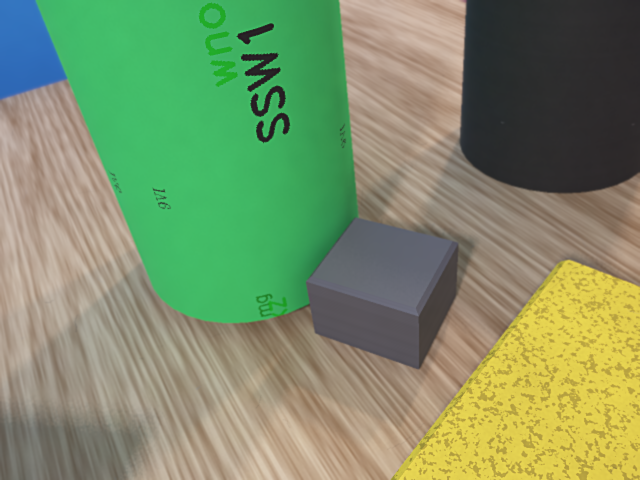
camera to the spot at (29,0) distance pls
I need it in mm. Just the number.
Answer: 374
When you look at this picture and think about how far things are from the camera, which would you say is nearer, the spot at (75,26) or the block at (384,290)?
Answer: spot at (75,26)
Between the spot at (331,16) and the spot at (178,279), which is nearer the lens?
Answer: spot at (331,16)
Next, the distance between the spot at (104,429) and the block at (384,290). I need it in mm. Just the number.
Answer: 88
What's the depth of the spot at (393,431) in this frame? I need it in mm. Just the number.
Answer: 158
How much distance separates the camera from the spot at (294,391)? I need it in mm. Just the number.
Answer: 171
